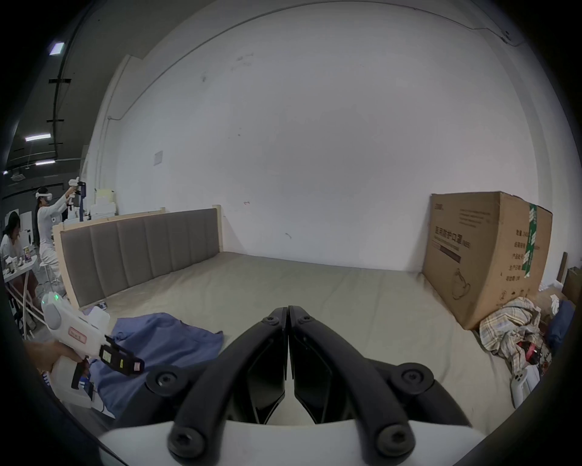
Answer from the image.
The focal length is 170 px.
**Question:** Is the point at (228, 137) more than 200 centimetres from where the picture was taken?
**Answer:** No

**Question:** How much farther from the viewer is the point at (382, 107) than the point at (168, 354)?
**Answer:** 49.5 centimetres

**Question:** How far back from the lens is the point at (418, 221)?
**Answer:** 87.4 centimetres

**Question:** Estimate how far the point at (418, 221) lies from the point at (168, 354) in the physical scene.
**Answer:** 131.5 centimetres

